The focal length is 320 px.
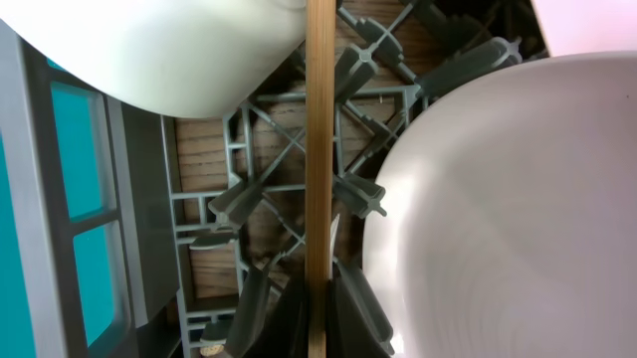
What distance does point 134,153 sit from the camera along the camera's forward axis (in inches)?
5.68

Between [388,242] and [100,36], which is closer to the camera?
[100,36]

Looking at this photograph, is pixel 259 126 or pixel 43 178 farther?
pixel 259 126

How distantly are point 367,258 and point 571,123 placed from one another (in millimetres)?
107

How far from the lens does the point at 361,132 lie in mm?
195

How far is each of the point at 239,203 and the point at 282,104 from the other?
0.08 m

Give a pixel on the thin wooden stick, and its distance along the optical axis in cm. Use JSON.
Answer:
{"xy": [318, 139], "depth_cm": 8.1}

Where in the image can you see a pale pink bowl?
[498, 199]

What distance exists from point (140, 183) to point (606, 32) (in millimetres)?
182

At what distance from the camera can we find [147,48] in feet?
0.28

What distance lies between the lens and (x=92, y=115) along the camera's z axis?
13.0 cm

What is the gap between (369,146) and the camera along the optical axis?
0.628 feet

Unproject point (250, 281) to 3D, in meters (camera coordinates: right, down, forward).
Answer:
(-0.035, 0.056, 0.172)

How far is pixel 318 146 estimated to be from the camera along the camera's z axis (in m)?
0.08

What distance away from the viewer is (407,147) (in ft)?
0.44

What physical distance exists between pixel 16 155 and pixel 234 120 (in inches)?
4.06

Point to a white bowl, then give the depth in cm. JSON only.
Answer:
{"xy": [179, 49], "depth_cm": 8.7}

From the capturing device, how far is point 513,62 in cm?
11.3

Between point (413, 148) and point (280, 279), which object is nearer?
point (413, 148)

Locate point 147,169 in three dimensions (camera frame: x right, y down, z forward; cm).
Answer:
(-8.2, -0.4, 15.7)
